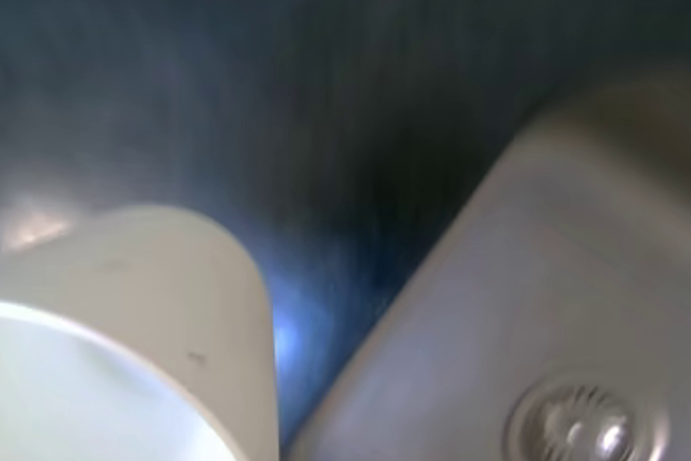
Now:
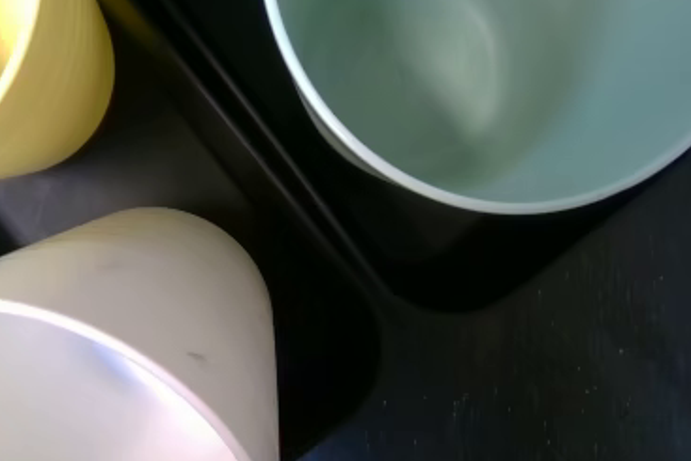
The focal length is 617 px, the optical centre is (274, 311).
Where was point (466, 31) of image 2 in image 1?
out of view
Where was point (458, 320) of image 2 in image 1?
out of view
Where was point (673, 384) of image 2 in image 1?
out of view
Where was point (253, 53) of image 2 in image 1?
out of view
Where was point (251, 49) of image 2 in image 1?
out of view
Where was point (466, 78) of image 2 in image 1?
out of view
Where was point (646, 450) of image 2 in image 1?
out of view
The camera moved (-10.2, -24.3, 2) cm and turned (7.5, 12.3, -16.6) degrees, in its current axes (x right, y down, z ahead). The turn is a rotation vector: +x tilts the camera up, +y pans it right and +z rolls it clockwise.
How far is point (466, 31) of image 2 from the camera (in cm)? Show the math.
In image 1: out of view, so can't triangulate
Depth ≈ 15.9 cm
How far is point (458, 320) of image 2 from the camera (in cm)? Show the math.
In image 1: out of view, so can't triangulate
Depth ≈ 17.6 cm
